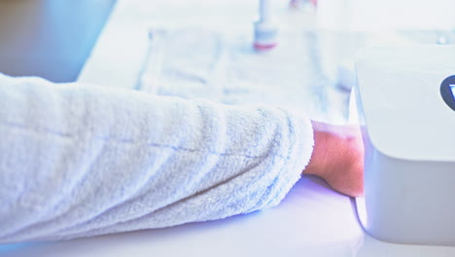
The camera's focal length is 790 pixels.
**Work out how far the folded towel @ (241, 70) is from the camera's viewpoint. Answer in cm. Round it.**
~119 cm.

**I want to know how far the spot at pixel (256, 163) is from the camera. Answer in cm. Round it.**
~77 cm.

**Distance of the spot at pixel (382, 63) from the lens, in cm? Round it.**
~80 cm.

